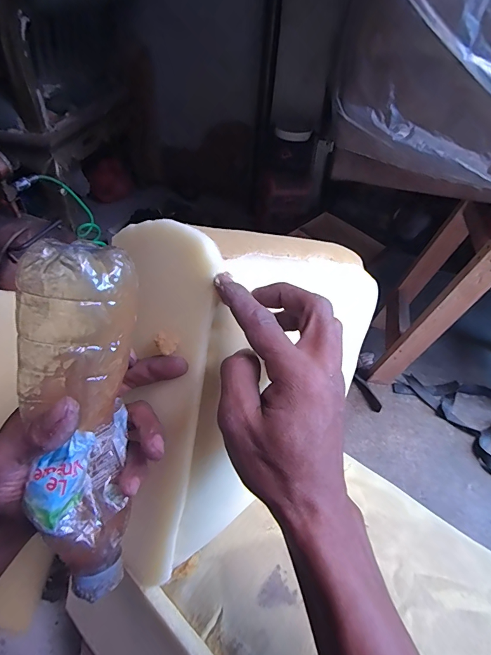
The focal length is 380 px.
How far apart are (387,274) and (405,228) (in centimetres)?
34.4

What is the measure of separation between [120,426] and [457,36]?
0.64 meters

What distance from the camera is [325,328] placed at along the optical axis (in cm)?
24.1

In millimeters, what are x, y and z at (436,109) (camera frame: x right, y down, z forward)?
(300, -342, 595)

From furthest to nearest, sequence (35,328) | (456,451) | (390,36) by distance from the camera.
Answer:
(456,451) > (390,36) > (35,328)

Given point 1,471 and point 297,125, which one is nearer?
point 1,471

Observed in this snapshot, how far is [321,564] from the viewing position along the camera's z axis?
7.94 inches

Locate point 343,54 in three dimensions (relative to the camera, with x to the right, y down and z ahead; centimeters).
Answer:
(16.2, -45.1, 62.7)

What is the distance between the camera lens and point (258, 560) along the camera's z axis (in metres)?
0.35

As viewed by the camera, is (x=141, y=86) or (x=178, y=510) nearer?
(x=178, y=510)

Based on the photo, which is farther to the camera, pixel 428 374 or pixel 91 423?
pixel 428 374

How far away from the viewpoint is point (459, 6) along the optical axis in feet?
1.60

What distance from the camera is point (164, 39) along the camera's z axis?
119.0 cm

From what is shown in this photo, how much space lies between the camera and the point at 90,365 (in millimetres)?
218

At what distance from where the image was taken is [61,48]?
973 mm

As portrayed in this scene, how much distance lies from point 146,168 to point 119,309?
4.604ft

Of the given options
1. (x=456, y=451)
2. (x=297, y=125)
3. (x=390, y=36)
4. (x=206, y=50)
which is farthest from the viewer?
(x=206, y=50)

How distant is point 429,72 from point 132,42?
98.1 centimetres

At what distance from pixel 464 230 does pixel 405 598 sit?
0.79 meters

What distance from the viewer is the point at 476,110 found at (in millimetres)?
581

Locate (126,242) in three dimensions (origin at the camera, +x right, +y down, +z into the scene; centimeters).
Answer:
(-9.4, -6.7, 29.9)

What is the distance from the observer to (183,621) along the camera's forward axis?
31.2 cm

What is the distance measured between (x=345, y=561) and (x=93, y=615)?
14.41 inches
